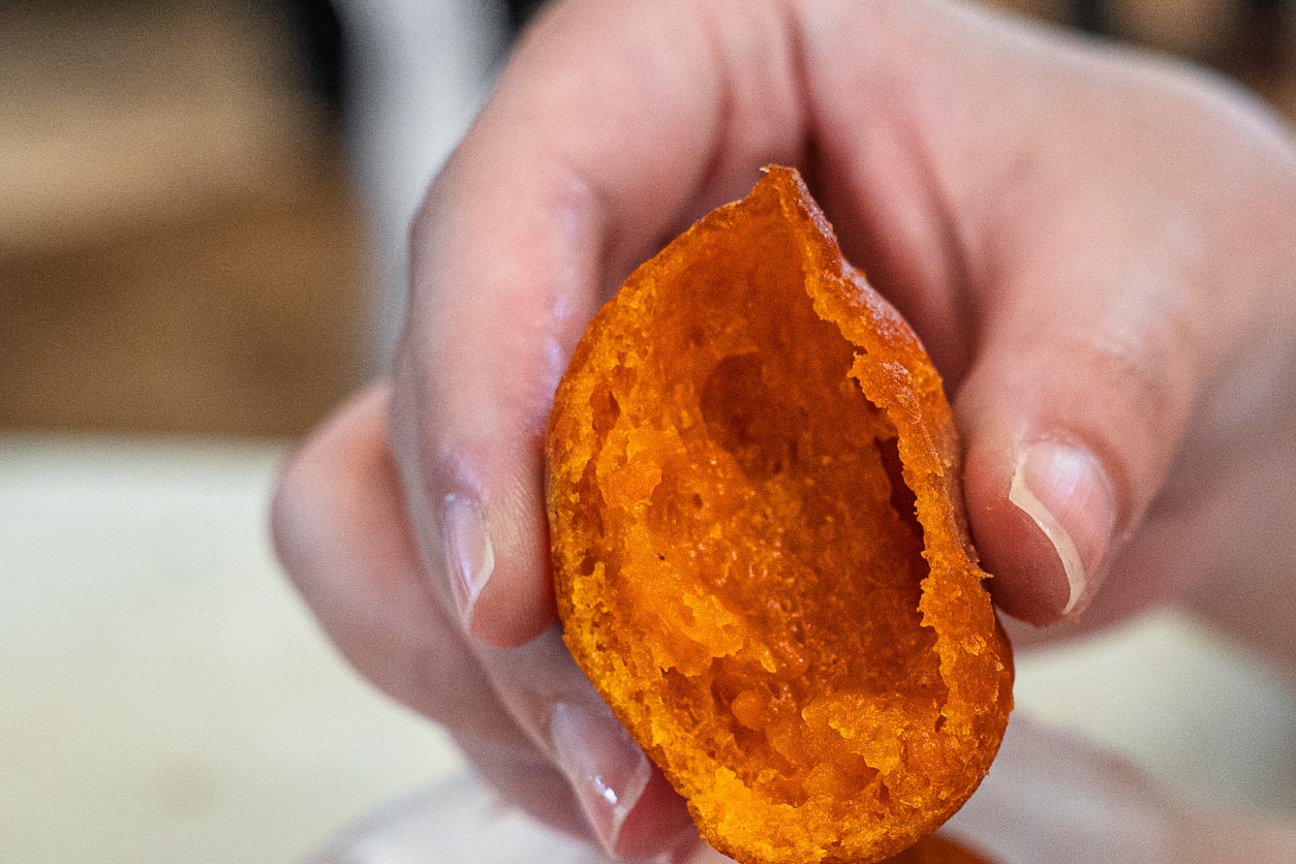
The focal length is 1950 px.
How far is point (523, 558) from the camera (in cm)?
16.0
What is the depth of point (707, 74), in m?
0.211
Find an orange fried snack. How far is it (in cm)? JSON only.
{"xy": [777, 546], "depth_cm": 16.8}
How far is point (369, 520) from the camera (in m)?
0.214
